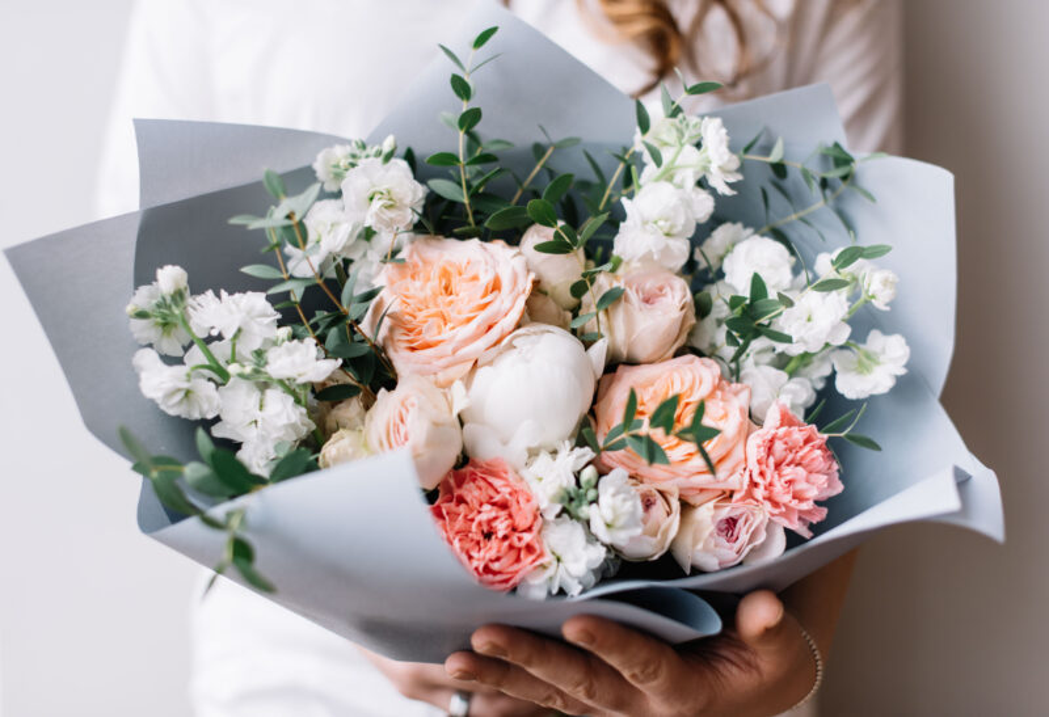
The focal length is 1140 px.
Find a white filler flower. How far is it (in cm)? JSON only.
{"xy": [871, 366], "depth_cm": 61.8}
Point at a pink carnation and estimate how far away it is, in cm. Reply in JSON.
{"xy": [491, 522], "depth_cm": 53.9}
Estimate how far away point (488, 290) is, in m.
0.577
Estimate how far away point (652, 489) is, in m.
0.564
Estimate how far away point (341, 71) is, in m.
0.819
